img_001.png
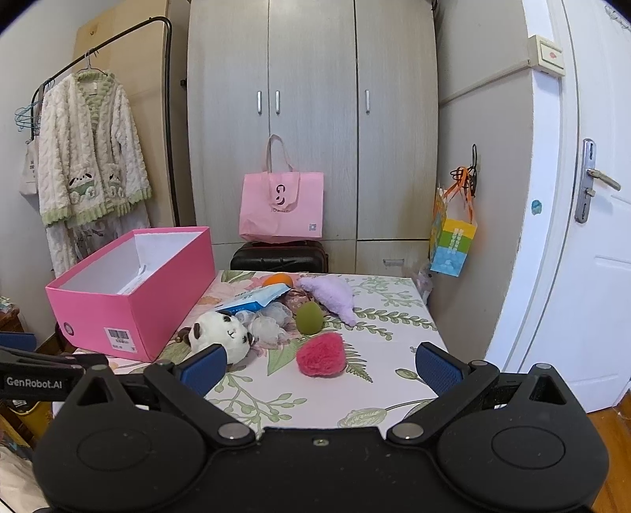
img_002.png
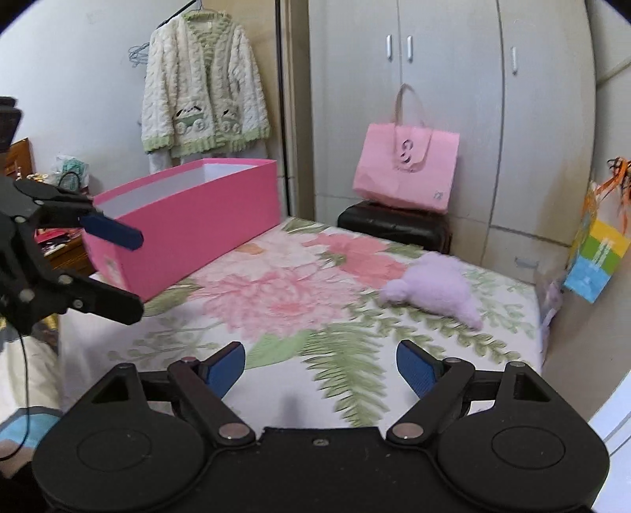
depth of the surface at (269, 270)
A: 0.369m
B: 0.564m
A
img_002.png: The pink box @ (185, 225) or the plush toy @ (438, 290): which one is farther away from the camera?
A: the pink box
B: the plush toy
A
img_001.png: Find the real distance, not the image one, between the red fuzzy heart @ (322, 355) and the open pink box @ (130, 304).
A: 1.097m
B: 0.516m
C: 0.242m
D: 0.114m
C
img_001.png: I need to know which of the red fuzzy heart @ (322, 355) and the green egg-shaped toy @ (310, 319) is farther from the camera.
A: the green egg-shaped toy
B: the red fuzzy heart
A
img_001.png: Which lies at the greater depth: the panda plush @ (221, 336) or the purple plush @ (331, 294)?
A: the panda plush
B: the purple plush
B
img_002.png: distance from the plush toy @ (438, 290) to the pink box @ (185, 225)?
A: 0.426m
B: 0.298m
B
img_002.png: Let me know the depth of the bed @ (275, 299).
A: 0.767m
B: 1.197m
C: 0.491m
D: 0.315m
D
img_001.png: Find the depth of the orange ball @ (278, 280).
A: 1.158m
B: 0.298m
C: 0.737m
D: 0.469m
D
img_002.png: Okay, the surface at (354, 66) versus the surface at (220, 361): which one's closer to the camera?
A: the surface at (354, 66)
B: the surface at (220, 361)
B
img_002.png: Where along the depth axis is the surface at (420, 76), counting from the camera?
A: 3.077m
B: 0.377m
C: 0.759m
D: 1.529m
C
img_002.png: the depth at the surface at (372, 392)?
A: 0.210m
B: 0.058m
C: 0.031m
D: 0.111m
A
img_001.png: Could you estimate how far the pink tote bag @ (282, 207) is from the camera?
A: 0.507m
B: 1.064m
B
